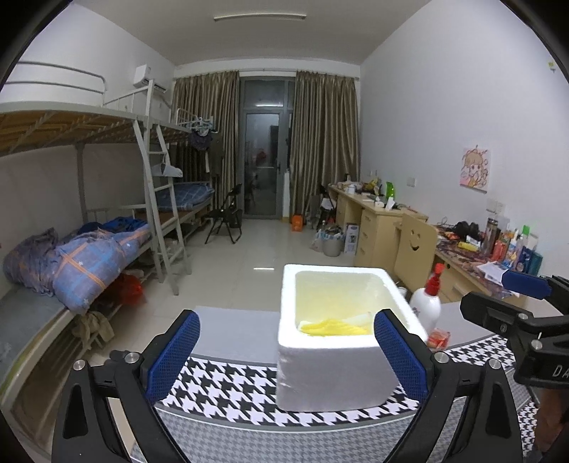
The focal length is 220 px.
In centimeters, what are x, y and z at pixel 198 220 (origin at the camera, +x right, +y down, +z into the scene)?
(-130.5, -40.6, 306.6)

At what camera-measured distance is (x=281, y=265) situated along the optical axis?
234.0 cm

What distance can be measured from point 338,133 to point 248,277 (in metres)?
2.819

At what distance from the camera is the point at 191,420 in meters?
0.222

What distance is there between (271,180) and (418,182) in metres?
2.520

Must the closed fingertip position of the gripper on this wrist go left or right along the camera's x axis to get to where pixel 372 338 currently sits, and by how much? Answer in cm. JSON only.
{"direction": "right", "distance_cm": 9.1}

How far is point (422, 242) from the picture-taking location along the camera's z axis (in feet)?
3.404

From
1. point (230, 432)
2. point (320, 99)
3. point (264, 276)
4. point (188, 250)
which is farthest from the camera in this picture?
point (320, 99)

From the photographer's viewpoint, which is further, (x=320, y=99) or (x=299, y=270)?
(x=320, y=99)

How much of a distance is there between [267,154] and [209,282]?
2573 millimetres

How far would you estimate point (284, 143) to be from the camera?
11.390 feet

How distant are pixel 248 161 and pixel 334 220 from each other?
184.6cm

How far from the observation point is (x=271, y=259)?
2455mm

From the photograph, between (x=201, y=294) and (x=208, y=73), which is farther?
(x=208, y=73)

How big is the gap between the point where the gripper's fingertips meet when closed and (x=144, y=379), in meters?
0.091

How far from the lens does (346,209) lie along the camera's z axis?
257.5 centimetres

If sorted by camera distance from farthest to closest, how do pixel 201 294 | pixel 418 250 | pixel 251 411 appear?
pixel 201 294
pixel 418 250
pixel 251 411

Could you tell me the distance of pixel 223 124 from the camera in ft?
10.310

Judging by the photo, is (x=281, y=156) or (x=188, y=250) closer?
(x=188, y=250)

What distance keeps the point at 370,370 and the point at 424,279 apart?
104.5 centimetres

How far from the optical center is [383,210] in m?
1.735

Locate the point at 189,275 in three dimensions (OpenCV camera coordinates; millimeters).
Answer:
(-955, 275, 2002)

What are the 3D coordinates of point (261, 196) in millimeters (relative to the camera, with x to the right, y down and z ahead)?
(-450, -915, 3843)

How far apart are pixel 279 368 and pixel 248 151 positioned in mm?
3832

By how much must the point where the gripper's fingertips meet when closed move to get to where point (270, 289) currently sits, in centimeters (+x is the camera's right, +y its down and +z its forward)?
(-14.2, 33.1, 176.7)

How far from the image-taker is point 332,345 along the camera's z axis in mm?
199

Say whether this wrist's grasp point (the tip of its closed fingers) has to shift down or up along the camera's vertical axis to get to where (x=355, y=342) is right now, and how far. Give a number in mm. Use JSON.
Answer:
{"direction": "down", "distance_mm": 62}
